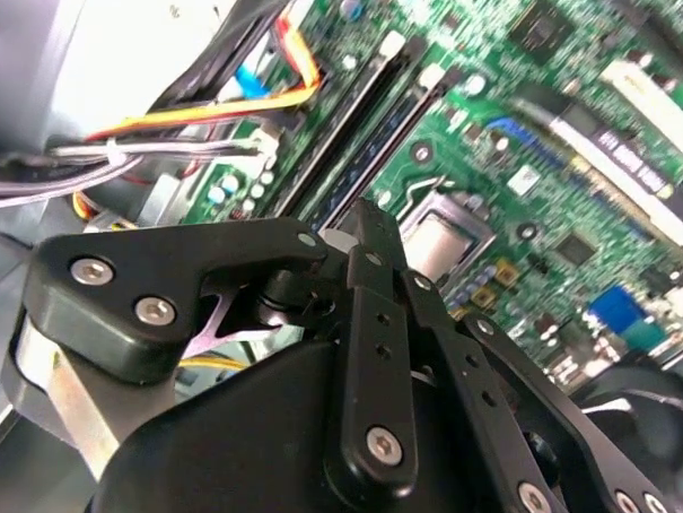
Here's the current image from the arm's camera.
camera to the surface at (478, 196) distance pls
22.9 cm or so.
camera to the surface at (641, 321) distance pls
24.0 cm or so.
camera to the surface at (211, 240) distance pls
10.0 cm or so.
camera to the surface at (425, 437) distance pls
8.0 cm or so.
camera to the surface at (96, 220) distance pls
21.2 cm or so.
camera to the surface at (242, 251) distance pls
10.2 cm or so.
